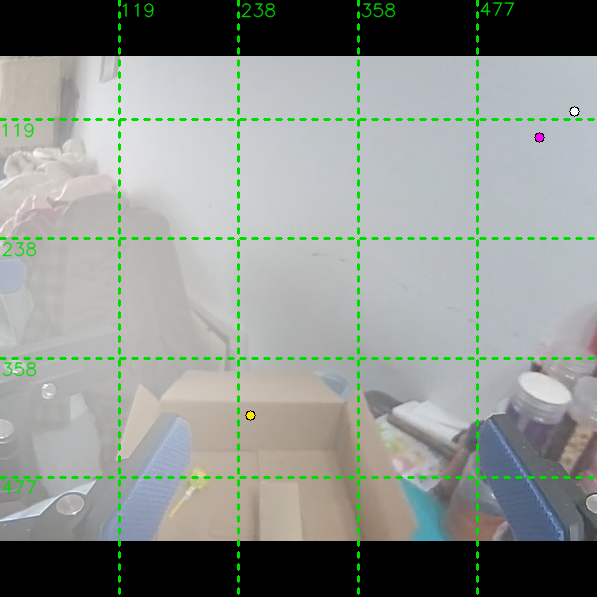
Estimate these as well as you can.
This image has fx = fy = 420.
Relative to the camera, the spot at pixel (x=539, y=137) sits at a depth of 0.449 m.
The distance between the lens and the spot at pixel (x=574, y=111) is 0.402 m.
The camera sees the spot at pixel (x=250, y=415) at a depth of 0.506 m.
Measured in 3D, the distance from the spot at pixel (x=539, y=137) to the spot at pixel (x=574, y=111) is 0.063 m.
